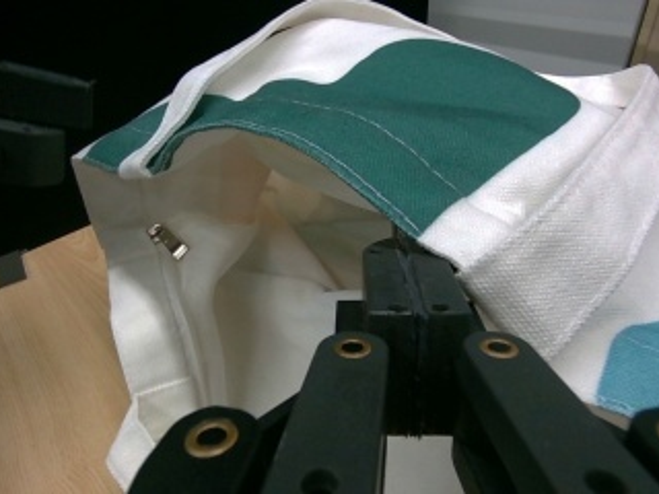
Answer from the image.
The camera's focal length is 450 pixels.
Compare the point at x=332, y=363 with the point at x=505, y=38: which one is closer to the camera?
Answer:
point at x=332, y=363
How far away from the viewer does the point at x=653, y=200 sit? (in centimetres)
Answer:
13
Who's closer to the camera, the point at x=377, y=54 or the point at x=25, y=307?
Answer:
point at x=377, y=54
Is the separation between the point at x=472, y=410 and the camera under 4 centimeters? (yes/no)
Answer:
no
